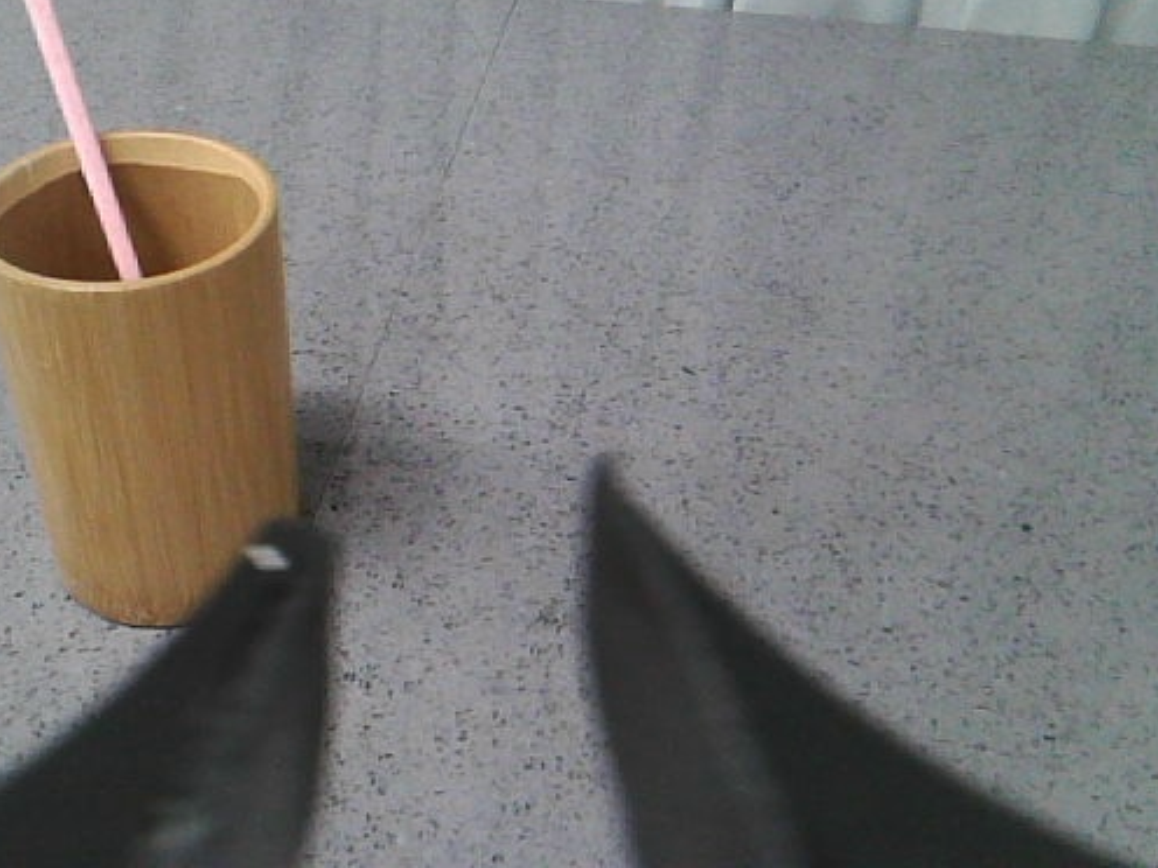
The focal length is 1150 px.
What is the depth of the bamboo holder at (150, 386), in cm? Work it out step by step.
Physical span: about 7.7 cm
Edge pixels: (16, 411), (288, 335)
Apparent span = sqrt((288 - 16)^2 + (411 - 335)^2) = 282 px
Distance = focal length * physical span / apparent span = 1150 * 7.7 / 282 = 31.4 cm
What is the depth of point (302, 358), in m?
0.46
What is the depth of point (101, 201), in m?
0.33
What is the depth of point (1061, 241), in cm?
53.2
